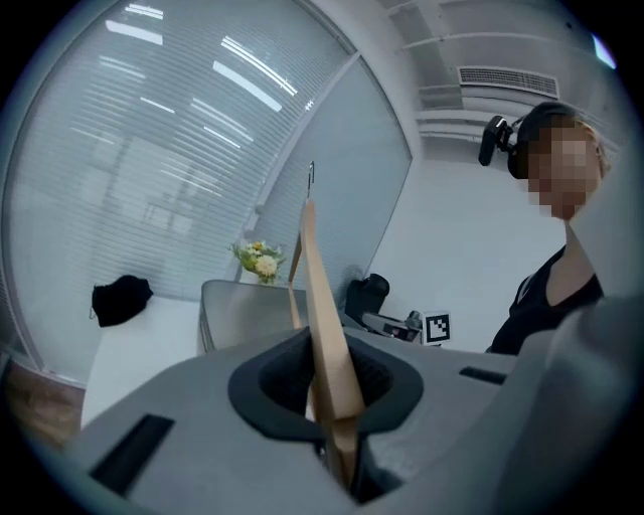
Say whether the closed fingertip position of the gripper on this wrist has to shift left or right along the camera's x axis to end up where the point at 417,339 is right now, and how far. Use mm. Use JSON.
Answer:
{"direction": "right", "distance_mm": 187}

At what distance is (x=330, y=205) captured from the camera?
0.814 m

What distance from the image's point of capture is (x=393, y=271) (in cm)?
136.2

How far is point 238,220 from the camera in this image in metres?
0.526

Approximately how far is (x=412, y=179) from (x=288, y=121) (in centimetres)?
143.4

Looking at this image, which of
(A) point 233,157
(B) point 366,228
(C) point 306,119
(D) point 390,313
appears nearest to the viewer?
(A) point 233,157

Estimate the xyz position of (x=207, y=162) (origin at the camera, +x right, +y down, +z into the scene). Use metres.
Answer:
(-0.373, -0.304, 0.386)

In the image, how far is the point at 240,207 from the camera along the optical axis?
51.5cm

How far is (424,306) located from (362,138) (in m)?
1.402

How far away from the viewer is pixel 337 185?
794 millimetres

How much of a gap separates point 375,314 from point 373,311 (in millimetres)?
1111

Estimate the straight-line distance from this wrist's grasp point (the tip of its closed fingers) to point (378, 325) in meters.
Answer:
0.245

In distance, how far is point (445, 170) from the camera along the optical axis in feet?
4.188

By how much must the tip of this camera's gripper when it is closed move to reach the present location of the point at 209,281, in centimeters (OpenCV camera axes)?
(-24.0, 0.3, 16.4)

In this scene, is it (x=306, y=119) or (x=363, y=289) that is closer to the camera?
(x=306, y=119)

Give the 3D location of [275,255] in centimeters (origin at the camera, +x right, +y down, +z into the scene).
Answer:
(-15.1, 0.5, 48.8)

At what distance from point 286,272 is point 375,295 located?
90.8 cm

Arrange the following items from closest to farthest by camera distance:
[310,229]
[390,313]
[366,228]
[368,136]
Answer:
[310,229], [368,136], [366,228], [390,313]

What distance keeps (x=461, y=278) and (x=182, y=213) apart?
1.814 meters

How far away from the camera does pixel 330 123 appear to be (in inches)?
24.48

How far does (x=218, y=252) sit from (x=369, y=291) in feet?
3.676

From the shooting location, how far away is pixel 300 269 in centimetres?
81.9

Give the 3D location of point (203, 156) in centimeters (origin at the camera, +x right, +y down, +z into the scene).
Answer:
(-38.2, -32.1, 37.0)

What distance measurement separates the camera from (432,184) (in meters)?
1.340

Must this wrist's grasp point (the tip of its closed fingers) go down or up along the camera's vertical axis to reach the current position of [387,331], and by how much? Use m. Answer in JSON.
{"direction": "down", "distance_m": 0.110}

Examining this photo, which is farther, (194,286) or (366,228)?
(366,228)

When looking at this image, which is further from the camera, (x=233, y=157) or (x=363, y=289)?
(x=363, y=289)
